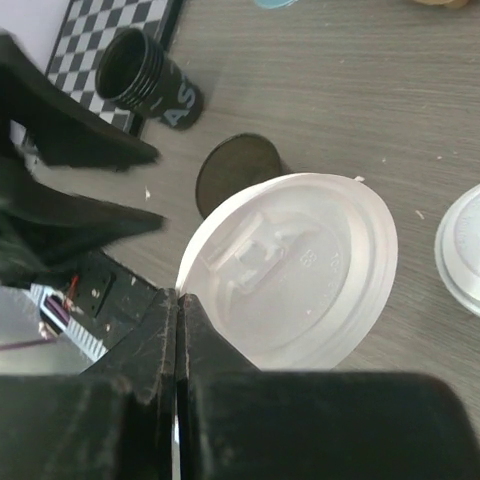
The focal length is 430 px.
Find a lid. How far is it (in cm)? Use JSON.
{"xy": [290, 260], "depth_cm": 16.3}
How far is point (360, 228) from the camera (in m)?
0.166
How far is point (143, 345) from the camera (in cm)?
9.3
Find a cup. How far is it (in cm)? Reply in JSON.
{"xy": [143, 82], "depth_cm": 46.1}
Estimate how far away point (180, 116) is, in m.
0.527
